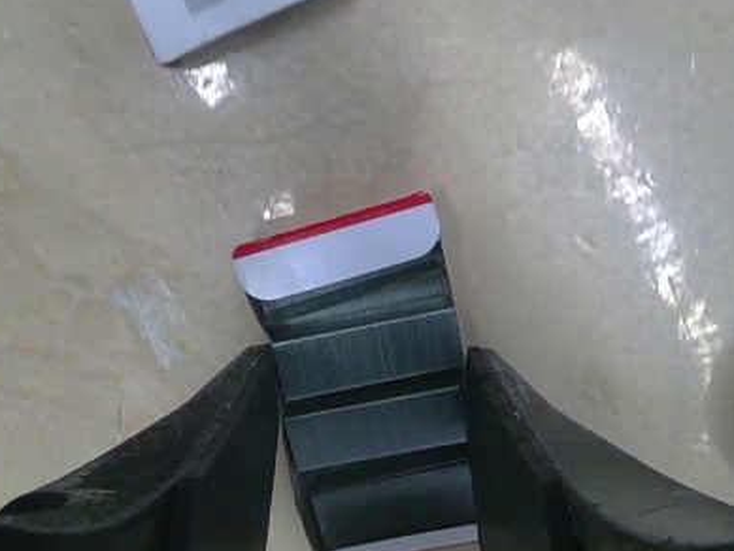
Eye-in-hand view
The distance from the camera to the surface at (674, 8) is 0.134 m.
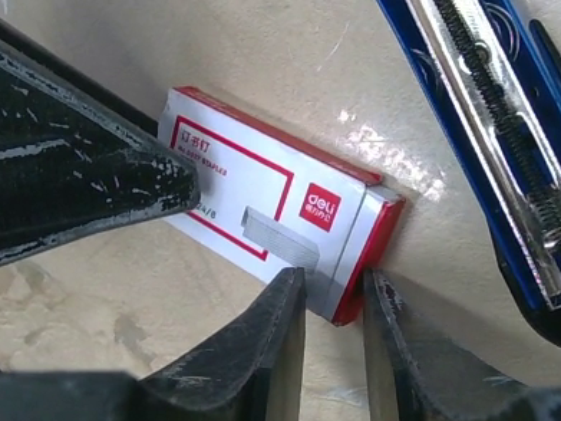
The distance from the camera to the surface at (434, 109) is 0.112 m.
